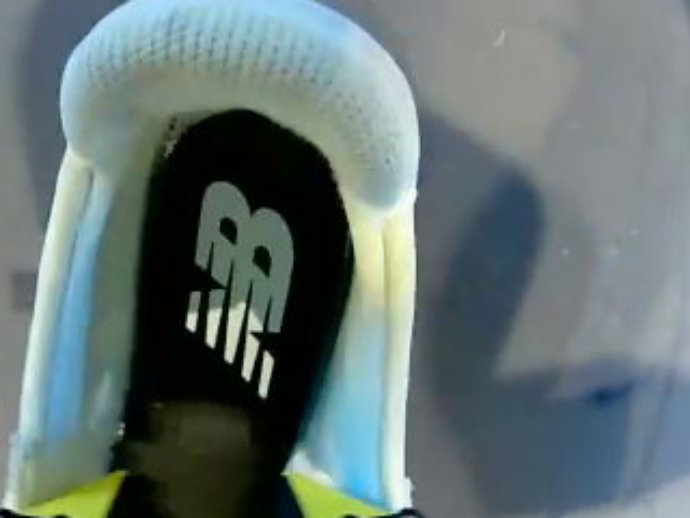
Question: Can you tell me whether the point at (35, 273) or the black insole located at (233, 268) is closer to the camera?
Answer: the black insole located at (233, 268)

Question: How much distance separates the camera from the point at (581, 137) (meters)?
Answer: Its depth is about 0.190 meters.

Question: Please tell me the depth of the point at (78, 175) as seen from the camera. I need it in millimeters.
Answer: Roughly 66 millimeters.

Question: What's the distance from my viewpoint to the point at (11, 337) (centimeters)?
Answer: 14.4 centimeters or so.

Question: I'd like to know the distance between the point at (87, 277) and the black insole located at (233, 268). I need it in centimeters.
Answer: 4.7 centimeters or so.

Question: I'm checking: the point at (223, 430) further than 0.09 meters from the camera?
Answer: Yes.

